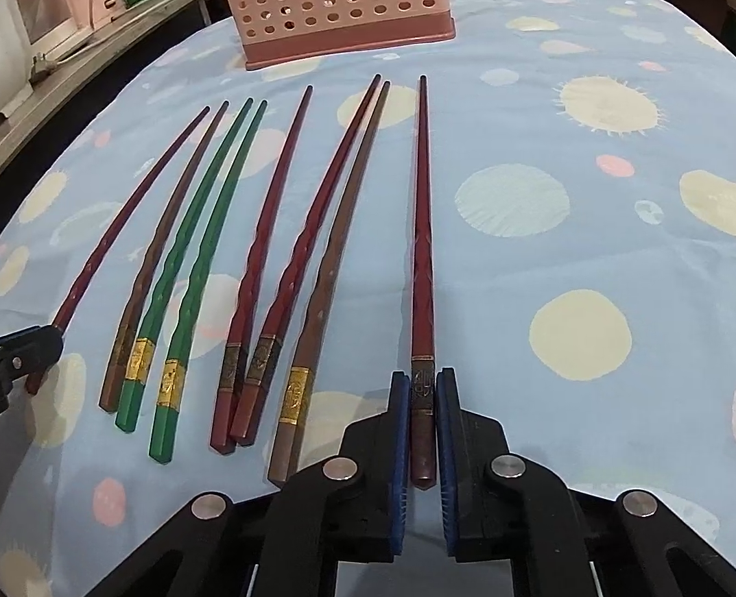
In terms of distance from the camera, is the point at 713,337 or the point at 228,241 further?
the point at 228,241

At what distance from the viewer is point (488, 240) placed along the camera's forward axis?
160mm

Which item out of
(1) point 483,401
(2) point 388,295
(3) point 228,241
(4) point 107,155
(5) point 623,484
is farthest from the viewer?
(4) point 107,155

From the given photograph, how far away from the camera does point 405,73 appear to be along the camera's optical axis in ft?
0.84

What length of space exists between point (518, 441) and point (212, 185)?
0.20m

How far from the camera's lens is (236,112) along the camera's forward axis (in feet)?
0.90

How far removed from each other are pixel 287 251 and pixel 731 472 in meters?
0.19

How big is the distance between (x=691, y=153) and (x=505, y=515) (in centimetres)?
20.8

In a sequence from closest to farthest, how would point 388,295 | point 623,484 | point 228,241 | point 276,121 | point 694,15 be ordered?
point 623,484, point 388,295, point 228,241, point 276,121, point 694,15

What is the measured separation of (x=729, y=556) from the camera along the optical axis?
72 millimetres

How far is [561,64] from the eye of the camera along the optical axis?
23.4cm

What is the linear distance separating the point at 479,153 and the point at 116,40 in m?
0.49

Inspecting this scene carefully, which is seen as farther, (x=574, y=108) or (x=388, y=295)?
(x=574, y=108)

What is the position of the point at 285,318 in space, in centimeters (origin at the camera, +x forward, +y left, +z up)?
(15.7, 3.1, -0.7)

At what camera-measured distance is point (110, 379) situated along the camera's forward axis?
157mm

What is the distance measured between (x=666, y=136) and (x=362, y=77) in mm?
198

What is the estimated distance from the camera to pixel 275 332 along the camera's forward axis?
0.15m

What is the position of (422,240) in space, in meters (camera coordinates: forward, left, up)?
(0.164, -0.021, 0.022)

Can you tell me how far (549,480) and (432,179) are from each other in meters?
0.15

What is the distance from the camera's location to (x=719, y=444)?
0.09m

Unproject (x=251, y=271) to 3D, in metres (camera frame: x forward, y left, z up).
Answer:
(0.173, 0.049, 0.011)

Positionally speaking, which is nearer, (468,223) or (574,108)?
(468,223)

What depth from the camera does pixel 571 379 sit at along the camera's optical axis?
120 millimetres
